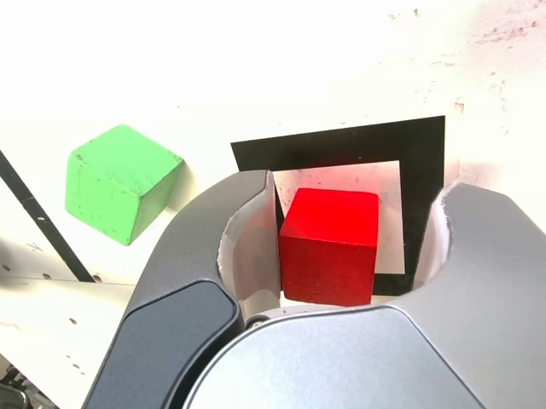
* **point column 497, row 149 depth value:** 5.3 inches
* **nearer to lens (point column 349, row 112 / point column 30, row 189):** point column 349, row 112
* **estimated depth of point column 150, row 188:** 6.2 inches
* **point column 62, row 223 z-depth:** 9.9 inches
